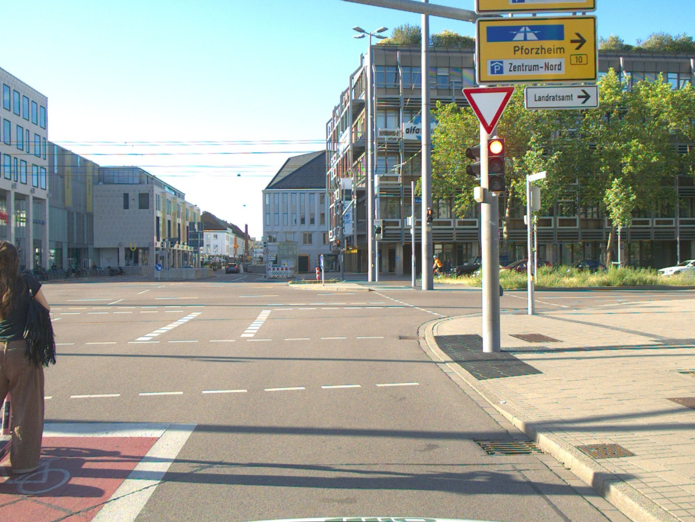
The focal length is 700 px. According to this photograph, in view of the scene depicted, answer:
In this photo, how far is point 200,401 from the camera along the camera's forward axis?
24.5 feet

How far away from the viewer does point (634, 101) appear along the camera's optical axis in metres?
57.9

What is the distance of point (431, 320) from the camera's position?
17.1 metres

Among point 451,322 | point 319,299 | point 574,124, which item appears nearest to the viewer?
point 451,322

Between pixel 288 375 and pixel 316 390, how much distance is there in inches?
45.2

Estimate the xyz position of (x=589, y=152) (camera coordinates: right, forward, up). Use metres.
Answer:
(20.63, 59.92, 8.82)

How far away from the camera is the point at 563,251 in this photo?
74.6 meters

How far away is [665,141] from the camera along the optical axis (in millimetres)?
59950

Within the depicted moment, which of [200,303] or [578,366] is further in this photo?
[200,303]

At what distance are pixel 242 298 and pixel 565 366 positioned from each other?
16.8m

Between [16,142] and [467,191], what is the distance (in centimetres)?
4897

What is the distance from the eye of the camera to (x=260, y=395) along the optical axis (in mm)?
7770

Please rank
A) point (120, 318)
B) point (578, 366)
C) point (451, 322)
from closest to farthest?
point (578, 366) → point (451, 322) → point (120, 318)

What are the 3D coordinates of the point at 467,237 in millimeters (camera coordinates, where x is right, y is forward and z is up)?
(11472, 67114, 2157)

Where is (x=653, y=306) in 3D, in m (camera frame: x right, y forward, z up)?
(8.76, 20.18, -1.25)

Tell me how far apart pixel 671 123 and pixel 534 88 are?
5144 cm

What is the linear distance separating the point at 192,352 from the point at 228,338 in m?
2.07

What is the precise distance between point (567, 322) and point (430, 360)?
6.26 metres

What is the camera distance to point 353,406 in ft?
24.2

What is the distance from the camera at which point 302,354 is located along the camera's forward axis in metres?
11.0

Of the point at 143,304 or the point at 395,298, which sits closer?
the point at 143,304

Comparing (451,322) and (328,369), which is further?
(451,322)

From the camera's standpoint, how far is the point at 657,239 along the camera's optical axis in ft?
242
